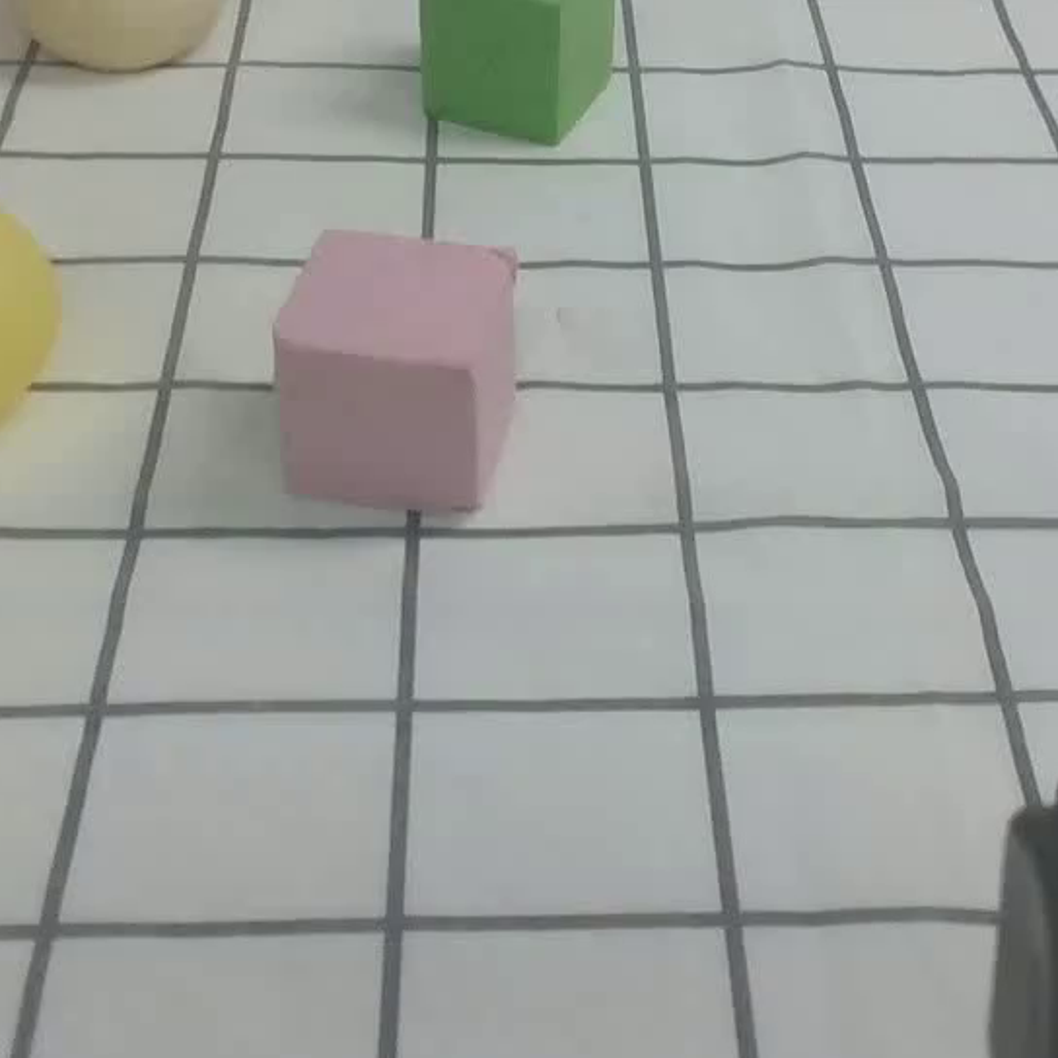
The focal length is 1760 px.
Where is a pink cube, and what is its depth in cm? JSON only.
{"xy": [395, 319], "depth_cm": 29.1}
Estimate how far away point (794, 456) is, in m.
0.319
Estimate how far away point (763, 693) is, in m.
0.278
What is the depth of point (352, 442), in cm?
29.9
